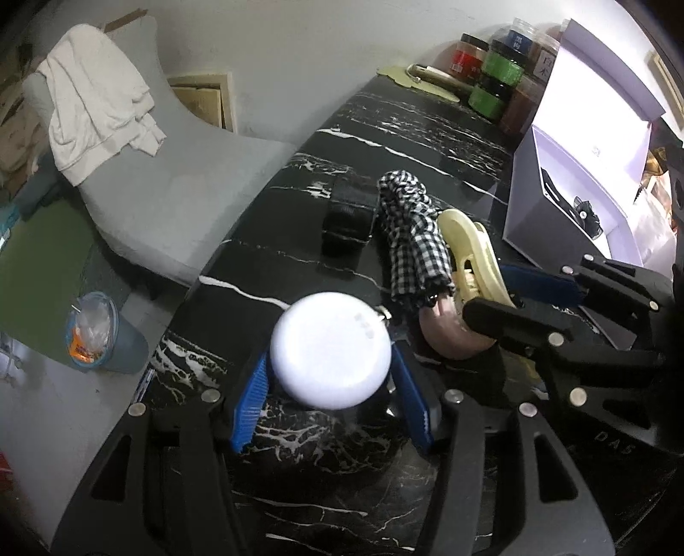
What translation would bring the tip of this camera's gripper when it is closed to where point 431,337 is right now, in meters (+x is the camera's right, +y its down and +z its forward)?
(0.053, -0.001, 0.001)

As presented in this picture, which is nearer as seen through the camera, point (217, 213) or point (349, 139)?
point (349, 139)

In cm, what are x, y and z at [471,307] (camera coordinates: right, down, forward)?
(6.5, 1.6, 11.0)

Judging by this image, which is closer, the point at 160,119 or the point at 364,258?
the point at 364,258

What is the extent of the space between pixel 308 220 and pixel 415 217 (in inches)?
2.81

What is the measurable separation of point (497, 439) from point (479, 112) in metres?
0.503

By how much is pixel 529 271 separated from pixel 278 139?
79.2 centimetres

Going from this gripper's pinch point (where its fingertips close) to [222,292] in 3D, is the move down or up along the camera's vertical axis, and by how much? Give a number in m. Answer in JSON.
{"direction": "up", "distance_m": 0.024}

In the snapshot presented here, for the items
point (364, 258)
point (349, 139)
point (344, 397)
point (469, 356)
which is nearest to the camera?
point (344, 397)

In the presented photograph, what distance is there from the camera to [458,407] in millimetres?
67

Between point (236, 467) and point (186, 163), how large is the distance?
707 mm

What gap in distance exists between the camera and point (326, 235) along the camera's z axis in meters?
0.144

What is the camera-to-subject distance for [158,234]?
474mm

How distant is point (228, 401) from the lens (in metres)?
0.072

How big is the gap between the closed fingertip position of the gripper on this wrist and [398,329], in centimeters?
3.8

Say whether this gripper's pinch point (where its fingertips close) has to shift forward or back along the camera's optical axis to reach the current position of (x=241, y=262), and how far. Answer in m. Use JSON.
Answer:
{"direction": "forward", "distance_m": 0.021}

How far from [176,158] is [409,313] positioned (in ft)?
2.329

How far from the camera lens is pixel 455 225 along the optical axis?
0.438ft

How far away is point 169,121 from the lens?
21.67 inches

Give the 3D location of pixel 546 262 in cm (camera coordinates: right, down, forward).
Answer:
(18.6, -1.0, 17.3)

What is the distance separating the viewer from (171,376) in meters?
0.112

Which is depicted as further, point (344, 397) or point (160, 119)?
point (160, 119)

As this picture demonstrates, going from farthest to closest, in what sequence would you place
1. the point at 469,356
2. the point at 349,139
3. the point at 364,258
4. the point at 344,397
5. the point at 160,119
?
the point at 160,119 > the point at 349,139 > the point at 364,258 > the point at 469,356 > the point at 344,397

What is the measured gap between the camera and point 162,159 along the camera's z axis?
54.2 cm

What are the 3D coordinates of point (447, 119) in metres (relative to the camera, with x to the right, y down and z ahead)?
(0.165, -0.223, 0.307)

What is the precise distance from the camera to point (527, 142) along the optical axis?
23.7cm

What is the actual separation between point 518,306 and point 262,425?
0.153 meters
